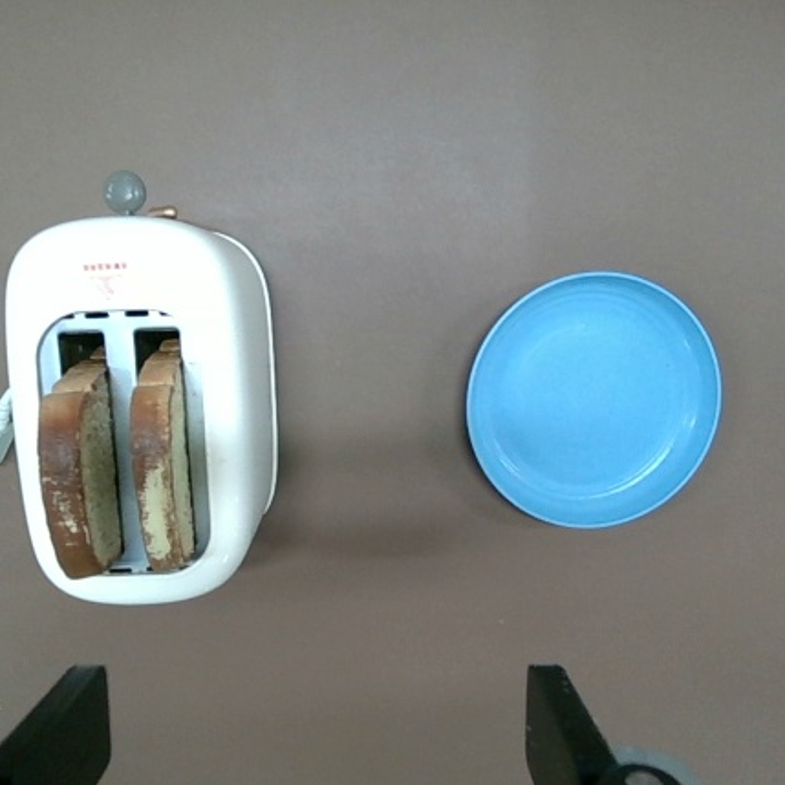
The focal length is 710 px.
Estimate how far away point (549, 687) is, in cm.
13.7
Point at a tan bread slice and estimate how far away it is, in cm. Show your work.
Pixel: (75, 436)
Endpoints: (69, 371), (86, 575)
Apparent size = √((86 − 69)² + (575 − 371)²) = 205 px
Real size ≈ 10.5 cm
Distance = focal length × real size ÷ apparent size = 710 × 10.5 ÷ 205 = 36.4 cm
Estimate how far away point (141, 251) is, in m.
0.379
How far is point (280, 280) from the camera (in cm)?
54.2
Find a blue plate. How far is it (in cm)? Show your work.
Pixel: (597, 372)
Endpoints: (593, 273), (593, 527)
Apparent size = 527 − 273 = 254 px
Real size ≈ 19.9 cm
Distance = focal length × real size ÷ apparent size = 710 × 19.9 ÷ 254 = 55.6 cm
